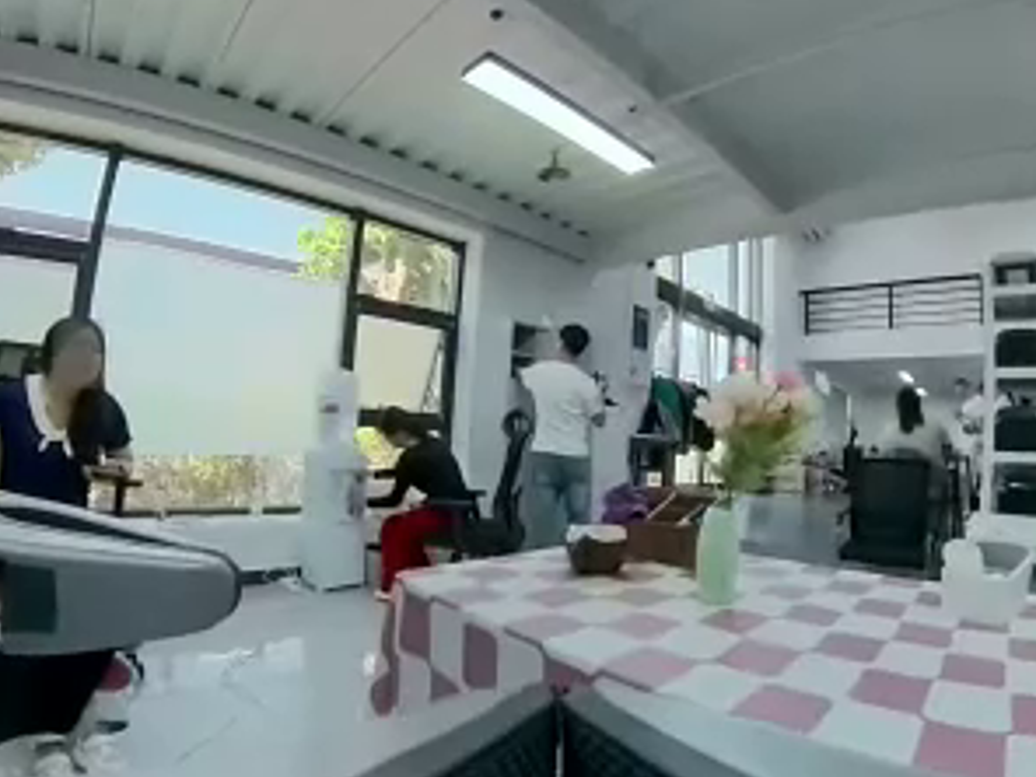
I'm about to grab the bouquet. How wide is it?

Best guess: 128 millimetres.

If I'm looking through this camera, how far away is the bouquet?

About 648 millimetres.

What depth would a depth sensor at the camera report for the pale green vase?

Approximately 651 millimetres.

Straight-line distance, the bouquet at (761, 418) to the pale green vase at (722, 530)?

approx 151 millimetres

